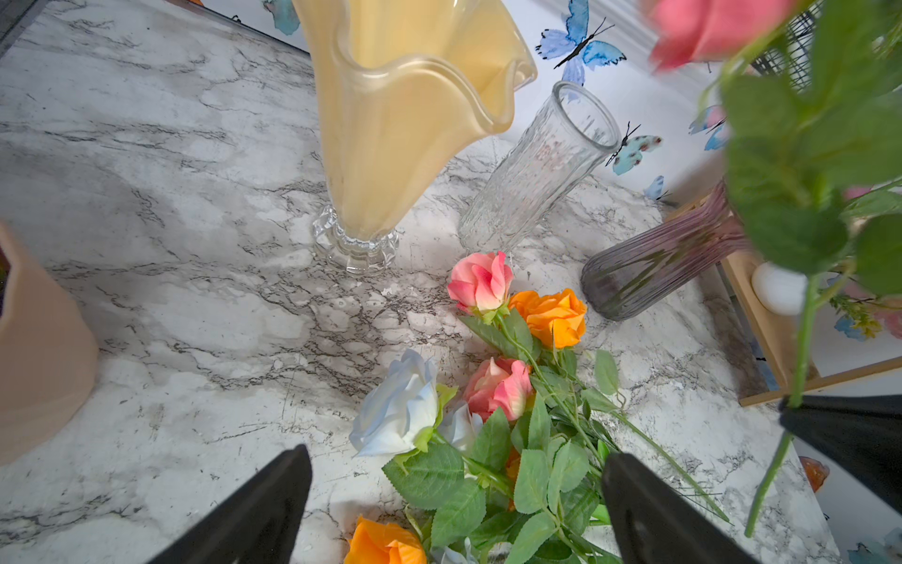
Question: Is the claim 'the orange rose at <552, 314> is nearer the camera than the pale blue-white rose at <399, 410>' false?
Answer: Yes.

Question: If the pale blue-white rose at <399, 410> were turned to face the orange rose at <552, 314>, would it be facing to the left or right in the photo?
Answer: Right.

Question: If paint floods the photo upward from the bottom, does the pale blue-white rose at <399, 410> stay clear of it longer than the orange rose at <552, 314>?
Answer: No.

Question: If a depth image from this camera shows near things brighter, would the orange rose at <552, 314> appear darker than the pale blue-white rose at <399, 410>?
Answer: Yes.

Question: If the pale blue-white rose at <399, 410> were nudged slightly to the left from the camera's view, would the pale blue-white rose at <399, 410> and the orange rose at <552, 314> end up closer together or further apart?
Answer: Further apart.

